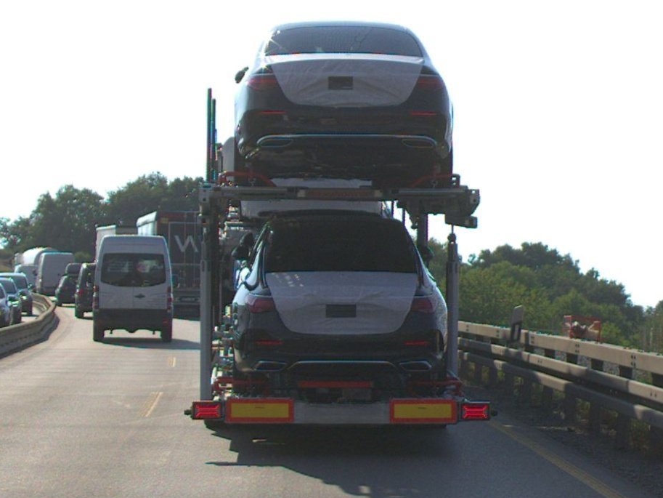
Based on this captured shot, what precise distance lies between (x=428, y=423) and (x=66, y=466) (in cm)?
308

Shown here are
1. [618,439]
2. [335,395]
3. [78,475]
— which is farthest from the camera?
[618,439]

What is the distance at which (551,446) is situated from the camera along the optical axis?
22480mm

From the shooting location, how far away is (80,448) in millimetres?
21476

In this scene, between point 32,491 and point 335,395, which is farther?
point 335,395

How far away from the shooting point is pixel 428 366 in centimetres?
2051

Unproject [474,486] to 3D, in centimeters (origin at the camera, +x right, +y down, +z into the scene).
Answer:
(106, 173, 1829)

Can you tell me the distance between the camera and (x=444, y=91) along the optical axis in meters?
20.5

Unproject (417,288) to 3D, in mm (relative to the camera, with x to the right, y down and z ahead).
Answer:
(713, 323, 20581)

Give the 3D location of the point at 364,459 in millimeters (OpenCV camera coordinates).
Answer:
(272, 1750, 20776)

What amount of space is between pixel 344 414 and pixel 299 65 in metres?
2.90

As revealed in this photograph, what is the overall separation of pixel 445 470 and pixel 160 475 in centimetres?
260

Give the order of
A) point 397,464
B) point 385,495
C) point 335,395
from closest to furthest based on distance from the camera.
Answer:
point 385,495
point 397,464
point 335,395

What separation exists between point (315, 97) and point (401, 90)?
707 mm

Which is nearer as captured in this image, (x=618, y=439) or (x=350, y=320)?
(x=350, y=320)

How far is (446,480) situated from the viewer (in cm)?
1875

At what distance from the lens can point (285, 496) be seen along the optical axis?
56.7 ft

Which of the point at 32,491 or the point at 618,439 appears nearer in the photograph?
the point at 32,491

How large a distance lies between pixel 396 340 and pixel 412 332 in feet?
0.49

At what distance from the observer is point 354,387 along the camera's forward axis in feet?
72.8

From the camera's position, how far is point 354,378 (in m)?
22.3

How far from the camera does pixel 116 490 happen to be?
17.6m

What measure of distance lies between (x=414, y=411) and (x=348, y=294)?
110 centimetres
